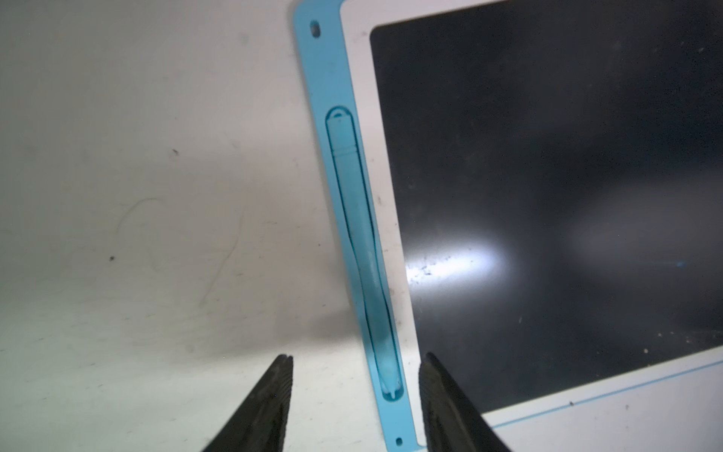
Estimate how far from the lens the surface at column 249, row 167 is. I need it in mm.
Roughly 97 millimeters from the viewpoint.

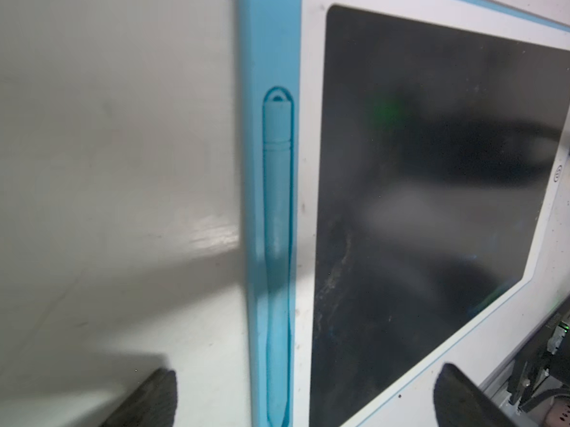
Estimate how far from the lens the surface at column 314, row 48 is. I need it in mm.
Roughly 90 millimeters from the viewpoint.

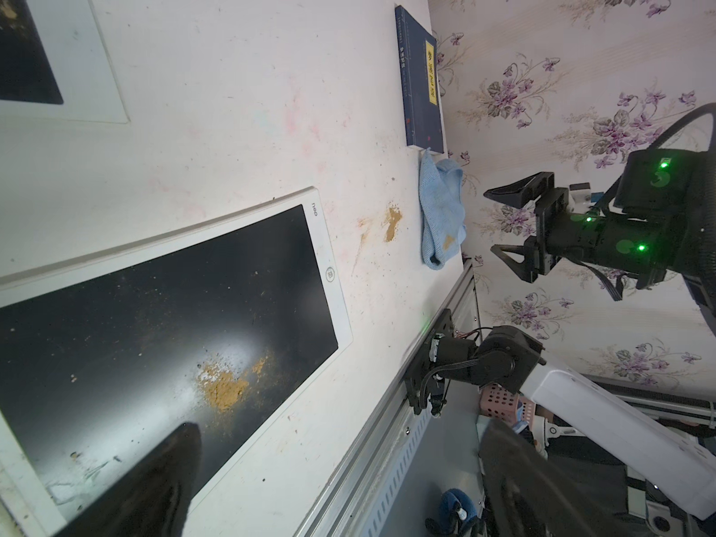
Estimate how far from the lens the surface at column 302, row 348 is. I need it in mm.
Roughly 269 millimeters from the viewpoint.

